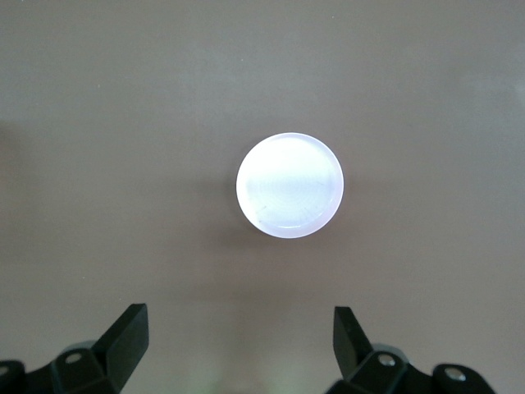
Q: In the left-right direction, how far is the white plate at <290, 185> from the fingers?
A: 61 millimeters to the right, approximately.
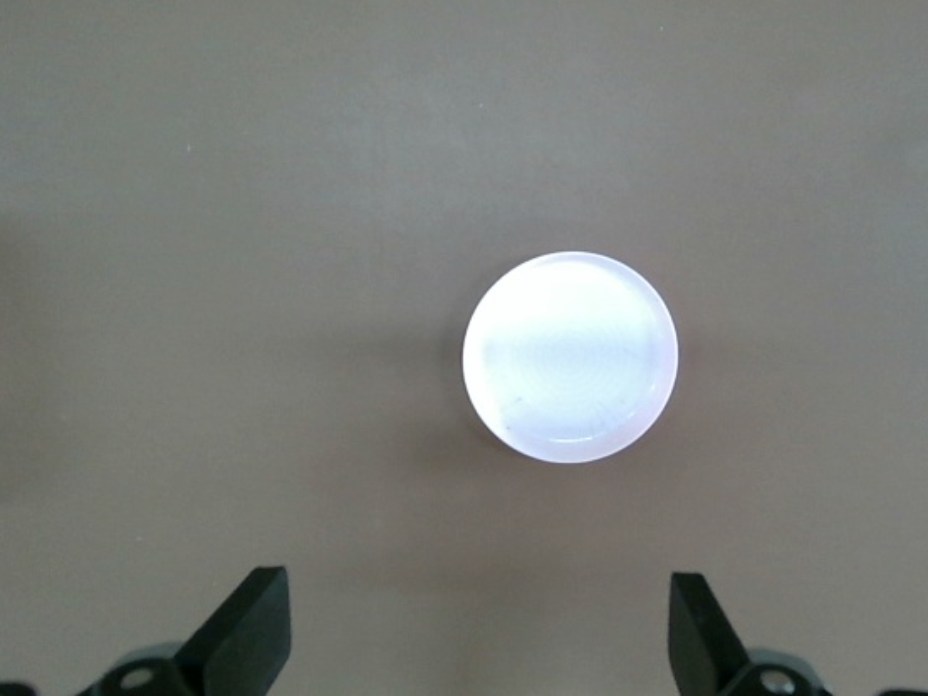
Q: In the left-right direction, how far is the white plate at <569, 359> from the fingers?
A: 51 millimeters to the right, approximately.
